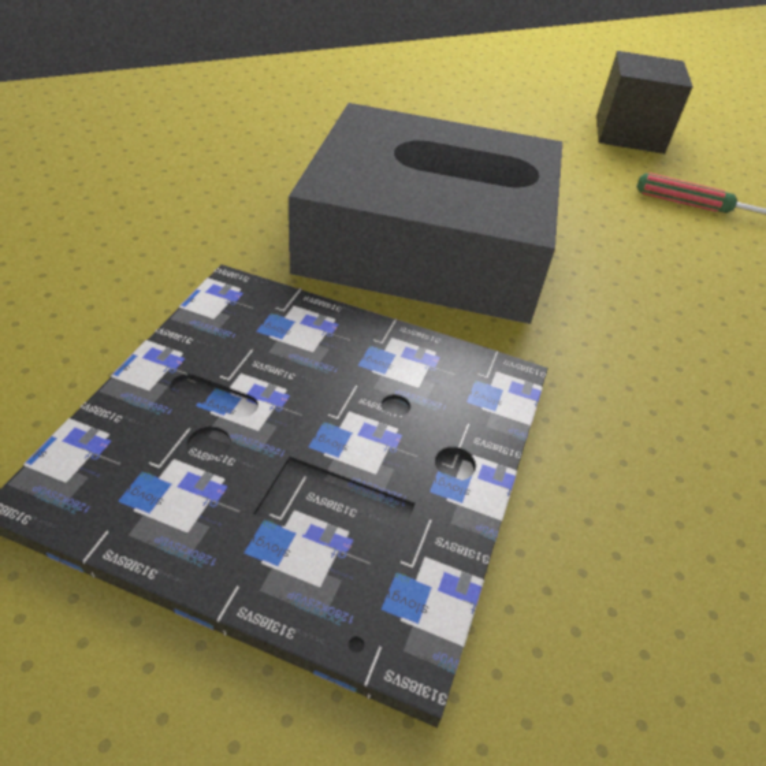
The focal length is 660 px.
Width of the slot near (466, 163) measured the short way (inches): 1.5
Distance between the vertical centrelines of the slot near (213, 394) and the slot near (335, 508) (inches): 3.2
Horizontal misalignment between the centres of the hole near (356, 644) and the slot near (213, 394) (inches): 5.0
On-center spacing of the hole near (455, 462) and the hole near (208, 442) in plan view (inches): 4.1
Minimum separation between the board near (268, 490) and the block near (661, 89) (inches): 11.2
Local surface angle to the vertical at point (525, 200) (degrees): 90
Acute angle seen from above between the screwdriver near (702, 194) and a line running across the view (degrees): 19
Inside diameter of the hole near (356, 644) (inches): 0.2
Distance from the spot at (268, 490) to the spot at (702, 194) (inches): 14.6
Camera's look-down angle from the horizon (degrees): 46
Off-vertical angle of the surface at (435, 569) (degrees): 90
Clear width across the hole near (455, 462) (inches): 0.7
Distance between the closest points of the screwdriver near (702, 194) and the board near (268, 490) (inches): 8.5
